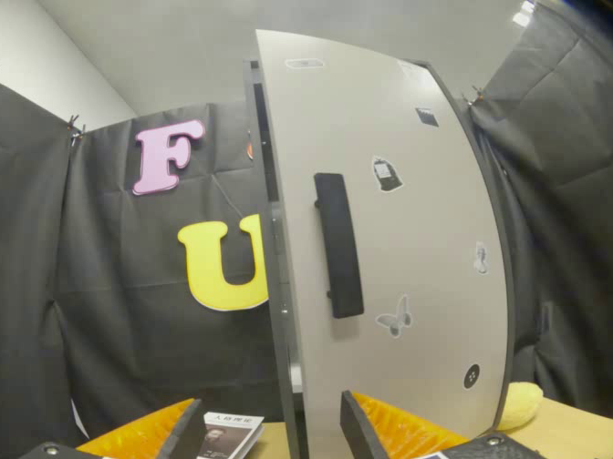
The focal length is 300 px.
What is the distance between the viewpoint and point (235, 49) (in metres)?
1.79

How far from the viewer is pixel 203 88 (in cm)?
215.4

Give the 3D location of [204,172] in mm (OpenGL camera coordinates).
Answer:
(-363, 243, -998)

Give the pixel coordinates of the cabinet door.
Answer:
(390,273)

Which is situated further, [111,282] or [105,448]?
[111,282]

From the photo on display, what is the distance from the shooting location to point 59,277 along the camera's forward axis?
75.4 cm

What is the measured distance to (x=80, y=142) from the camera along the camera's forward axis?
37.79 inches

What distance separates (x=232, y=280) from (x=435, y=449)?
2.742ft

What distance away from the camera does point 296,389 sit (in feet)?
1.20

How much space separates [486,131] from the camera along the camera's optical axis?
3.774 feet

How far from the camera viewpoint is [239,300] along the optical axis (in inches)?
32.20

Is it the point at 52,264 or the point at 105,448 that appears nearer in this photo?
the point at 105,448

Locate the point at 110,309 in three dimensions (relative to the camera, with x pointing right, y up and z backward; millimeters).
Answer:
(-645, -289, -770)

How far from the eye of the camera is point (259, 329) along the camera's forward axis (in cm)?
81.3

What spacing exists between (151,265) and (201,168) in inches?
17.31

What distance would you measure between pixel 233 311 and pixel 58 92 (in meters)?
1.80

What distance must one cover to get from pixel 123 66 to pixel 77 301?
209.7 centimetres

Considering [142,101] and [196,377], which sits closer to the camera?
[196,377]
